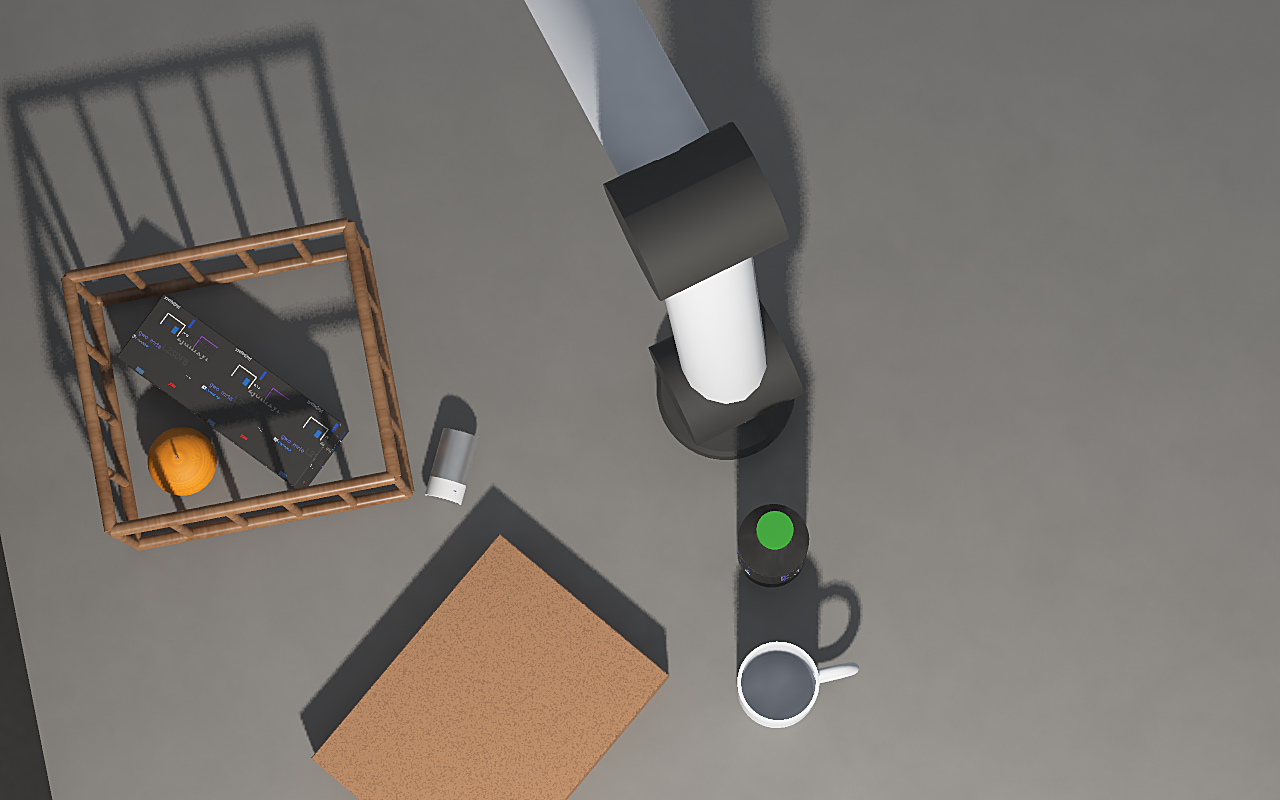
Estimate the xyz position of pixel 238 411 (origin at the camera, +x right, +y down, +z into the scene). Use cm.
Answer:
(-34.7, 1.0, 316.9)

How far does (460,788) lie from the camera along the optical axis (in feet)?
10.31

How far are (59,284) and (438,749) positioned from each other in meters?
0.54

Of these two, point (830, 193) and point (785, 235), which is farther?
point (830, 193)

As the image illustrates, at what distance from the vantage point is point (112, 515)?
10.106 feet

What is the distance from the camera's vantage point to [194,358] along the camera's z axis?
3176mm

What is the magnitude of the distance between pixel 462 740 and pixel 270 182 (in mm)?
530

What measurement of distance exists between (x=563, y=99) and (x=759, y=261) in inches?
8.97

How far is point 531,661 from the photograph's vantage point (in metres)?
3.15

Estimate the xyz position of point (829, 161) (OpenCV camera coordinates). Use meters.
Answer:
(0.168, -0.212, 3.251)

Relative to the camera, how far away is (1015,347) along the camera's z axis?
10.585 ft

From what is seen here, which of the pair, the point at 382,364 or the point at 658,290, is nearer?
the point at 658,290

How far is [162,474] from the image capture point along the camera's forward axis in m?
3.18

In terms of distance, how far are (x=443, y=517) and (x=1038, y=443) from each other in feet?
1.73

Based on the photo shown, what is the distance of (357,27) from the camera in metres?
3.28

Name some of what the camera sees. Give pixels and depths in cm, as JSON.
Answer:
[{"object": "mug", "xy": [783, 683], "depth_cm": 319.0}]

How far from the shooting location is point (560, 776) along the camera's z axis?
10.304 feet

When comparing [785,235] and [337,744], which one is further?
[337,744]
